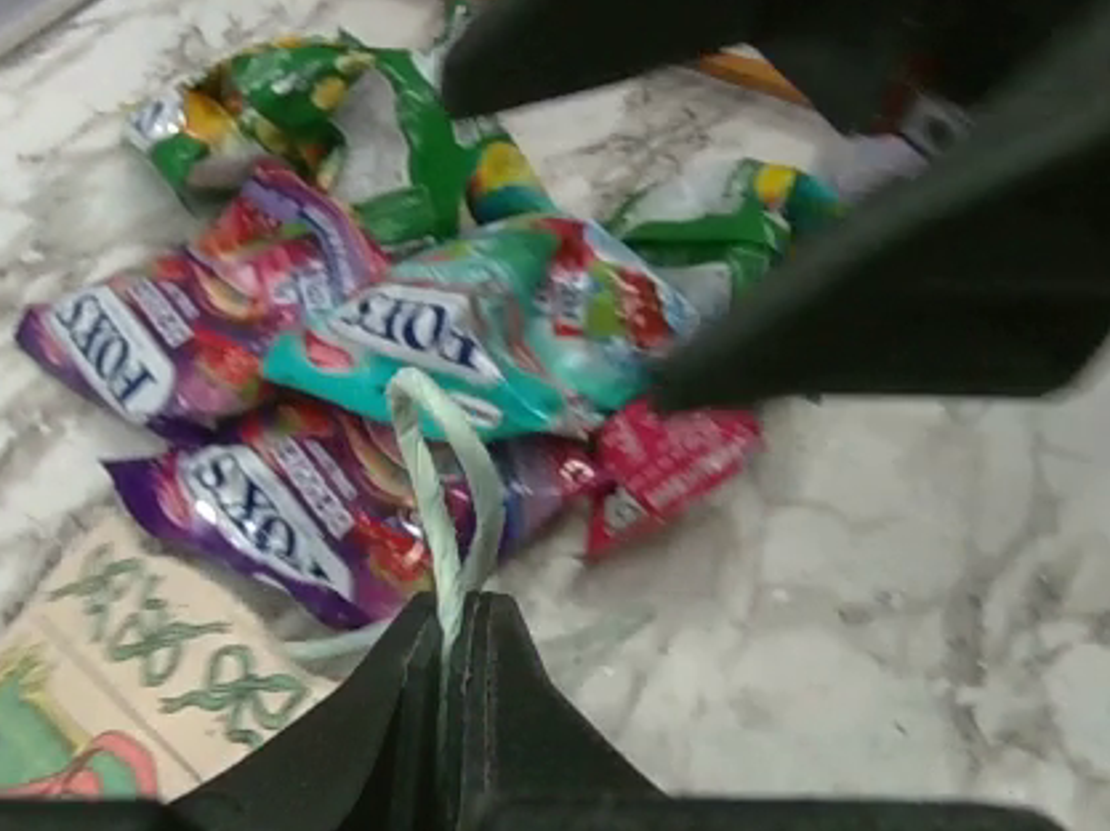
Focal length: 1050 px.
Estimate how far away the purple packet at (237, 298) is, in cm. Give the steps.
Physical size ≈ 14.0 cm
Endpoints: (83, 393), (356, 226)
Apparent size = √((356 − 83)² + (393 − 226)²) = 320 px
Distance = focal length × physical size ÷ apparent size = 1050 × 14.0 ÷ 320 = 45.9 cm
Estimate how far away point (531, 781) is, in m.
0.08
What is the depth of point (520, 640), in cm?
12.2
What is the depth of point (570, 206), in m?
0.55
